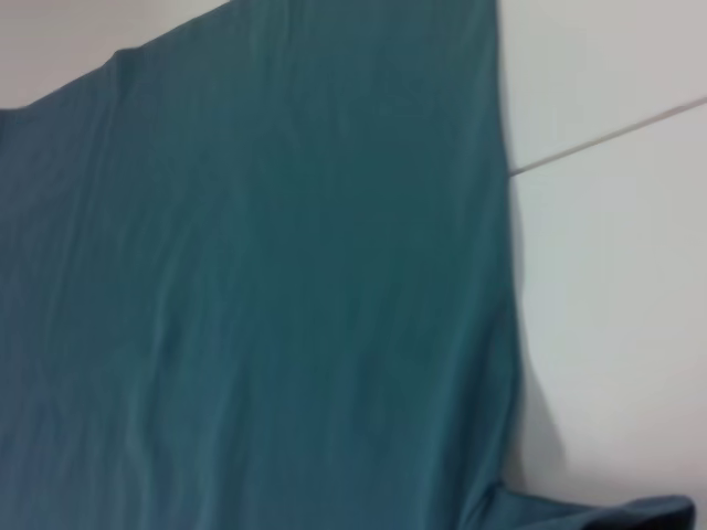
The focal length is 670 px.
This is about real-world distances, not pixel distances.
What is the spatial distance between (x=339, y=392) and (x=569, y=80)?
20.7 centimetres

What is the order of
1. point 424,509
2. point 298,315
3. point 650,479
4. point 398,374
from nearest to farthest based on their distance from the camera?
point 650,479, point 424,509, point 398,374, point 298,315

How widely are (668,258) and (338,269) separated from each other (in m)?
0.173

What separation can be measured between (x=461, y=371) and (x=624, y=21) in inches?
8.22

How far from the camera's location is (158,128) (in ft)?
1.800

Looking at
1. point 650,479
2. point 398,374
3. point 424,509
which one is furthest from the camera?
point 398,374

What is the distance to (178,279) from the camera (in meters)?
0.453

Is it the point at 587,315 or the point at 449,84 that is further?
the point at 449,84

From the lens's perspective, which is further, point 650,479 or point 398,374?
point 398,374

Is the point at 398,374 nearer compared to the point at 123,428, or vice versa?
the point at 398,374

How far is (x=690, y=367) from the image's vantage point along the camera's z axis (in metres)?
0.270

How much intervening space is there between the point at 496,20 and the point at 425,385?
0.231 meters

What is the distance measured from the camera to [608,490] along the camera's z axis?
26.5 centimetres

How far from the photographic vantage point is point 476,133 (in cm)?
37.8

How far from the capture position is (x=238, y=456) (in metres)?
0.363

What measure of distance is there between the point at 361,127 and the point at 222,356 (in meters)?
0.168

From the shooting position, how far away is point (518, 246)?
1.092 feet

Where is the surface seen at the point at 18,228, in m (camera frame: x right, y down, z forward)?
(-0.300, -0.035, 0.592)

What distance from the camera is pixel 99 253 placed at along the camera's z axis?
0.513 m

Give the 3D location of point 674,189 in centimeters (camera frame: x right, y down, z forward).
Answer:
(14.2, -3.6, 30.6)

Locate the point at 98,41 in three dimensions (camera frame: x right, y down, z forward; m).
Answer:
(-0.261, -0.227, 0.674)

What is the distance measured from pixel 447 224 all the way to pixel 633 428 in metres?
0.140

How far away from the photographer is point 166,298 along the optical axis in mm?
451
